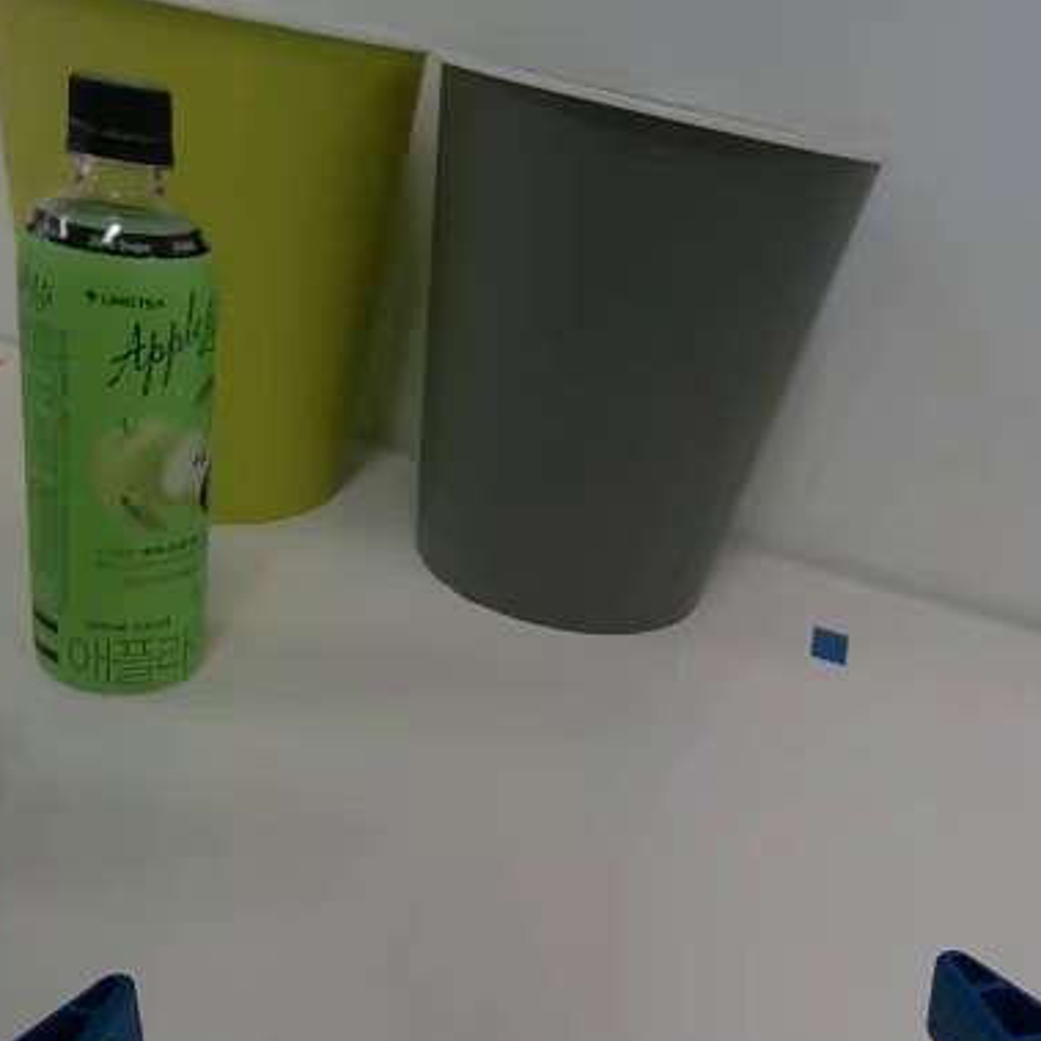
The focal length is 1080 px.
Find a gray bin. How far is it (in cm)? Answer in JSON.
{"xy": [608, 341], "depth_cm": 44.3}
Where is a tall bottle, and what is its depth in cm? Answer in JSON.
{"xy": [116, 311], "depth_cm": 33.3}
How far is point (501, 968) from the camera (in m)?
0.329
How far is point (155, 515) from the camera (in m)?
0.376
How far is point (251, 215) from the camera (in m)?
0.462
